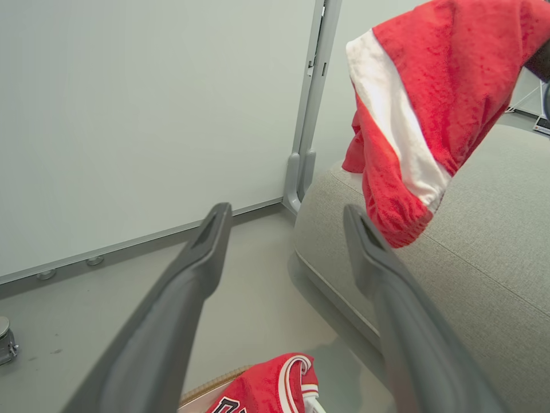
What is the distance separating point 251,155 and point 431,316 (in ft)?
2.42

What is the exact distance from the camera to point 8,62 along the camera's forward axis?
399 mm

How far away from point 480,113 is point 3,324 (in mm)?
741

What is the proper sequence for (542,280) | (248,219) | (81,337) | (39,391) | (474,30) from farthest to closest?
(248,219) → (81,337) → (39,391) → (542,280) → (474,30)

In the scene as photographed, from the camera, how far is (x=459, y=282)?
15.68 inches

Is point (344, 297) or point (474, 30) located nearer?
point (474, 30)

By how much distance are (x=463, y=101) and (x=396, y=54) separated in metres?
0.05

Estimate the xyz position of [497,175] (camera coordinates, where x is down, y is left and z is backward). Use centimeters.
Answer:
(-6.5, -46.9, -56.7)

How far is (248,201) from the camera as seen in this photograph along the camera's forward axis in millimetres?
865

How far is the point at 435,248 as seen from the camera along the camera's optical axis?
0.43 m

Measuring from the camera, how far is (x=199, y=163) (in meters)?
0.69

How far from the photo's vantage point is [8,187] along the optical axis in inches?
19.17

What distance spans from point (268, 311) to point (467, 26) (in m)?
0.64

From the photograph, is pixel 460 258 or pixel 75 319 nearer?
pixel 460 258

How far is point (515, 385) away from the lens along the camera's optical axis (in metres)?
0.35

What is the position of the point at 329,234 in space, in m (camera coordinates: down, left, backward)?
(0.057, -0.110, -0.564)

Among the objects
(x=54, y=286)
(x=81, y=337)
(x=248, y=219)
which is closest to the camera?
(x=81, y=337)

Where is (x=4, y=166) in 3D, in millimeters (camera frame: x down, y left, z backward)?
(-70, 468, -467)

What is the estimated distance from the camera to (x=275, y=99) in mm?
724

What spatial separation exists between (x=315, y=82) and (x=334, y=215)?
430mm

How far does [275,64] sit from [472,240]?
0.56 m

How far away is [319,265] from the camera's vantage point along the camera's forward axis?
2.001ft

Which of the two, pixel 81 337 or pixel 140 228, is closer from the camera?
pixel 81 337
